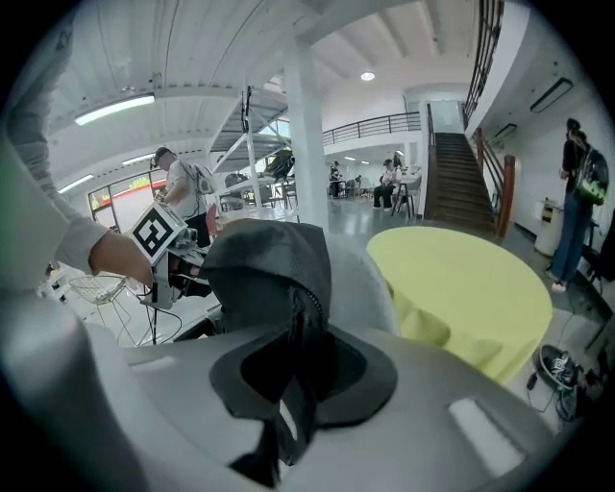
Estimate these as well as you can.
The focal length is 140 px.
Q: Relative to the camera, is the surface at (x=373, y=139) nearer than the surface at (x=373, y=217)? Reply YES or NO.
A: NO
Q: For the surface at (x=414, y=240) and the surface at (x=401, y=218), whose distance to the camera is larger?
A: the surface at (x=401, y=218)
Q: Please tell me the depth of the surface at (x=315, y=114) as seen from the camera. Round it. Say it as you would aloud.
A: one hundred thirteen centimetres
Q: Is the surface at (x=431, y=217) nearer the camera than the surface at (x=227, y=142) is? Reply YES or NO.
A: NO
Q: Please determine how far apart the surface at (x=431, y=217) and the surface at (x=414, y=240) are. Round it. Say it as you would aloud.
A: two hundred sixty-seven centimetres
